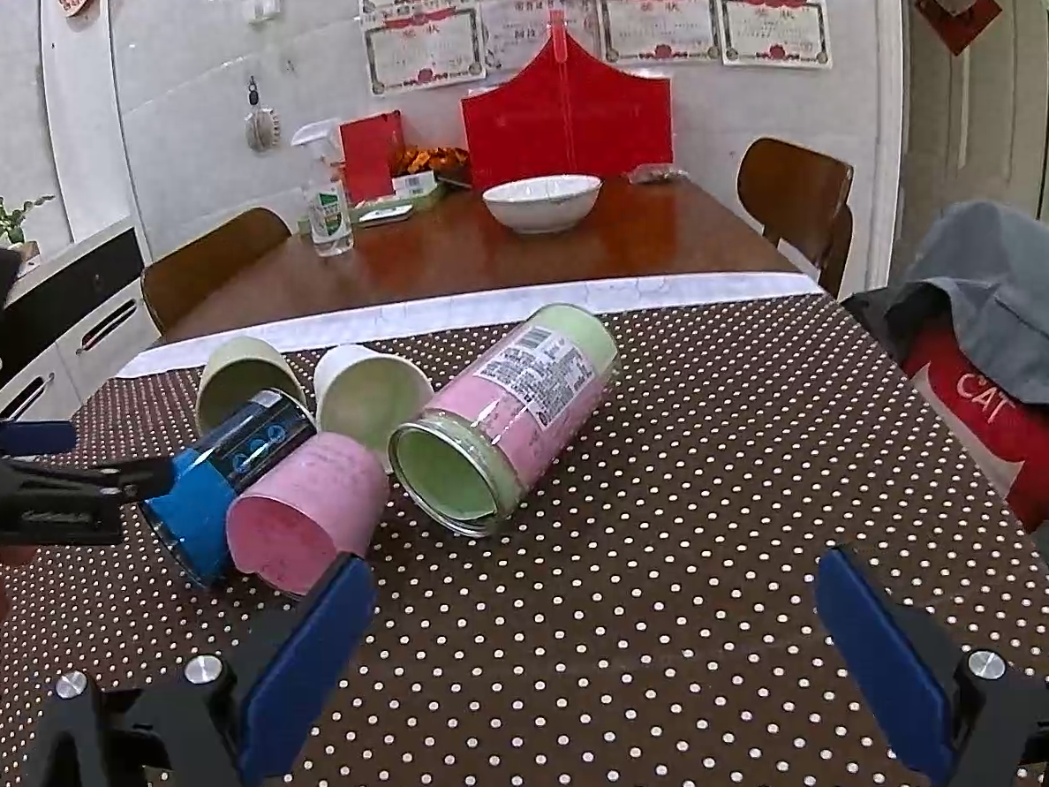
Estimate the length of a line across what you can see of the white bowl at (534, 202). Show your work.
Real size ≈ 14.6 cm
Edge pixels: (490, 210), (596, 199)
Size in the image = √((596 − 490)² + (210 − 199)²) = 107 px
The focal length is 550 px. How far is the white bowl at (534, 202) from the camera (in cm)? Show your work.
Distance from the camera = focal length × real size / size in the image = 550 × 14.6 / 107 = 75.0 cm
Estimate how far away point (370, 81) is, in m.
1.061
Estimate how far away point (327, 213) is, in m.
0.749
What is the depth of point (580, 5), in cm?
100.1
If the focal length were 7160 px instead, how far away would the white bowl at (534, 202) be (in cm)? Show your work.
Distance from the camera = focal length × real size / size in the image = 7160 × 14.6 / 107 = 977.0 cm
